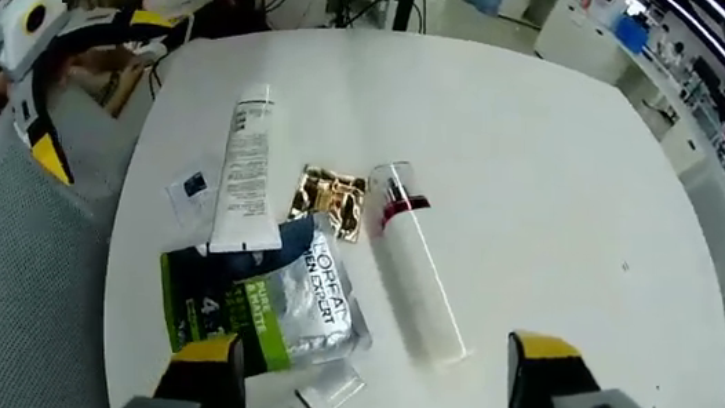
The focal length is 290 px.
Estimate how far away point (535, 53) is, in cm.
229.6
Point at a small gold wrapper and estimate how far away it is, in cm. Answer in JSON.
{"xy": [330, 192], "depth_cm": 25.9}
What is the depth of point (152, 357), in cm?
15.7
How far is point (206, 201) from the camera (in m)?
0.23
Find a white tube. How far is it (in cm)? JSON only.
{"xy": [244, 226], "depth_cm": 21.7}
